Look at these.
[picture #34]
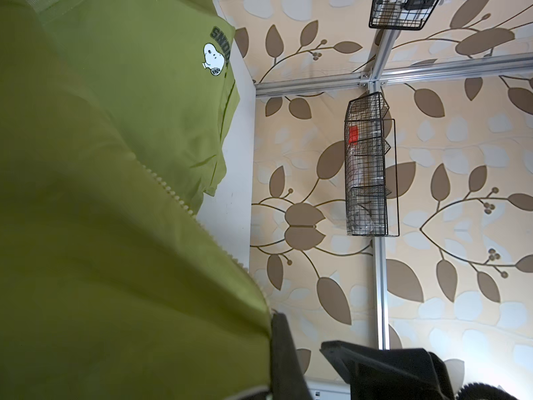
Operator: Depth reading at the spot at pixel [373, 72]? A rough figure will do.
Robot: 0.72 m
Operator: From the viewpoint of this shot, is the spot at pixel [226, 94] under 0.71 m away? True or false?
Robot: True
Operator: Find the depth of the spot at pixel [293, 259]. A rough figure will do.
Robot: 0.77 m
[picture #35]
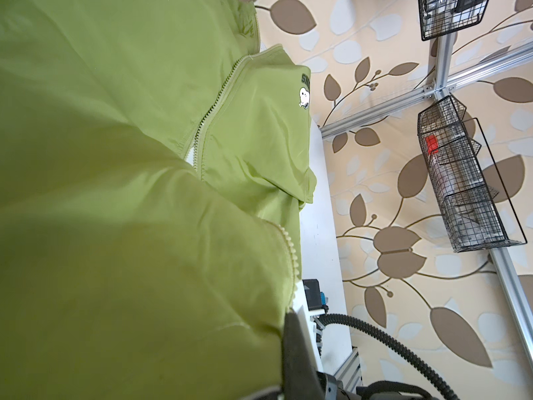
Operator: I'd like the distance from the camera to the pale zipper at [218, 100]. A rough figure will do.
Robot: 0.28 m
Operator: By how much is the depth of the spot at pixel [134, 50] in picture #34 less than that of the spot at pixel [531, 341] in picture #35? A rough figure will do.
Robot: 0.24 m
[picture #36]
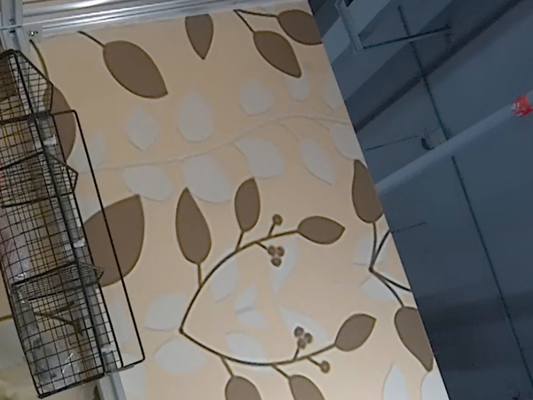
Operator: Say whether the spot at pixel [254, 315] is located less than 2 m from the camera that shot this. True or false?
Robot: True
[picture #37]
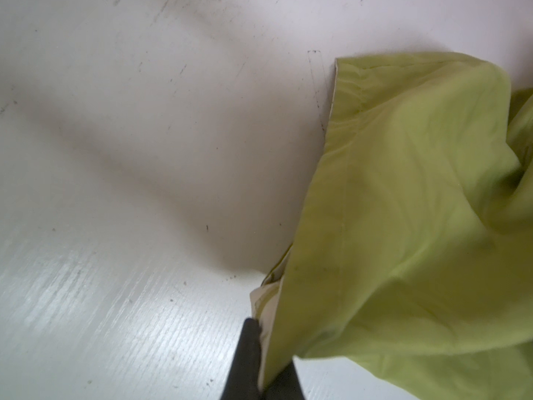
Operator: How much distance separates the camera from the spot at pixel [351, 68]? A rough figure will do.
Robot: 0.20 m
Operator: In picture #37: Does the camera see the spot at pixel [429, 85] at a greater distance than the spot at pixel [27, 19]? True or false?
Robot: True
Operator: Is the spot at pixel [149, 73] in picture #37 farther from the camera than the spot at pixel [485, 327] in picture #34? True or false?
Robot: False
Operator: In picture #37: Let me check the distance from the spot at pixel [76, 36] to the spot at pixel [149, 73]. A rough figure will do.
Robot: 0.04 m
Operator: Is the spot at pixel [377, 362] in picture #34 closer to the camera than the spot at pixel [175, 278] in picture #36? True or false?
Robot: True
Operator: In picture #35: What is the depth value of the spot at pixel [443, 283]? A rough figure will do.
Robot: 0.60 m
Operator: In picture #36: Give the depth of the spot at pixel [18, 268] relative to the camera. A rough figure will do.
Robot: 0.58 m
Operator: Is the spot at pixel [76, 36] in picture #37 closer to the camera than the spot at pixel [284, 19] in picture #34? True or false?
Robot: True
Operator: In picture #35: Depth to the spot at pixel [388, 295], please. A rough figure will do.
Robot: 0.66 m
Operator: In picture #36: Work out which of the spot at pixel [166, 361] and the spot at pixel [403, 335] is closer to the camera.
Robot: The spot at pixel [166, 361]
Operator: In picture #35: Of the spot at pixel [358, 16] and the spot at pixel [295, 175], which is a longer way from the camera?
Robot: The spot at pixel [358, 16]
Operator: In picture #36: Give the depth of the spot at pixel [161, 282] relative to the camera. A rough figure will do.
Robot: 0.73 m
